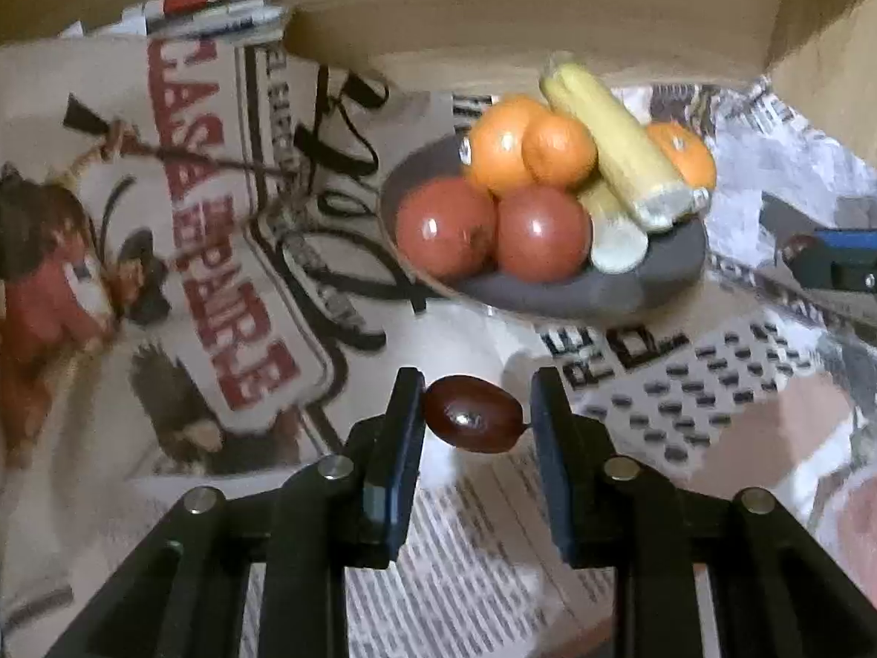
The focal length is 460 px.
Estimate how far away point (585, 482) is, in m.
0.075
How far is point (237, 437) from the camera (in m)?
0.161
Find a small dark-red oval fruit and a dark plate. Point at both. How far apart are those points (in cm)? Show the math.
Small dark-red oval fruit: at (471, 423), depth ~ 11.6 cm
Dark plate: at (554, 292), depth ~ 22.5 cm
Gap in the image plane ~ 4.8 cm
Depth gap = 22.5 - 11.6 = 10.9 cm
Straight-line distance = sqrt(gap in the image plane**2 + depth gap**2) = sqrt(4.8**2 + 10.9**2) = 11.9 cm
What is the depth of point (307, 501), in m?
0.067
